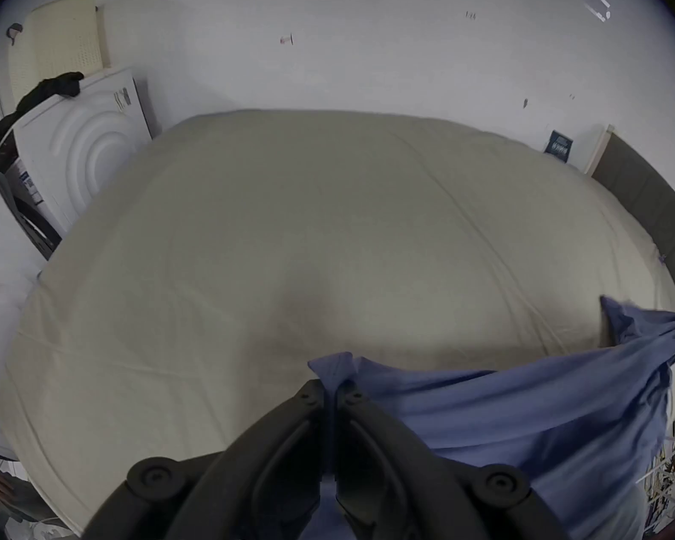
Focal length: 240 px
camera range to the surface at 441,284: 264 mm
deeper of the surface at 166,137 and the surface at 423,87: The surface at 423,87
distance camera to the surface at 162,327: 216 mm
